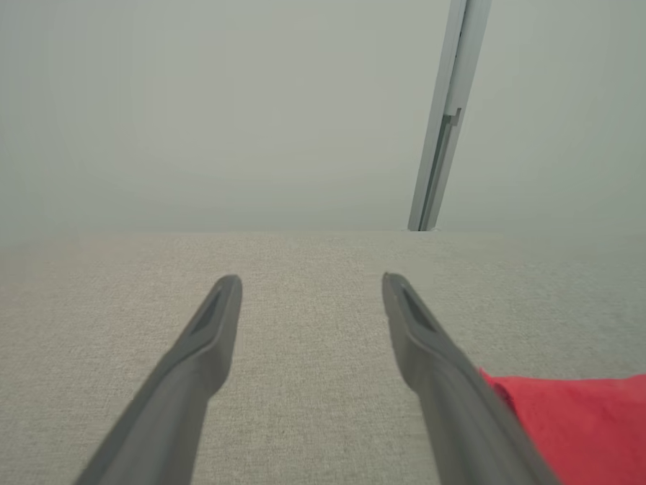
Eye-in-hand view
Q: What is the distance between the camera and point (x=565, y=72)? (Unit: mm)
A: 697 mm
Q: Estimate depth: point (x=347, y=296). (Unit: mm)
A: 322 mm
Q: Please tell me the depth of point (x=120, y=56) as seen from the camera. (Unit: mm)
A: 577 mm
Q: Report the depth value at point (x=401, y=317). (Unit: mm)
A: 89 mm
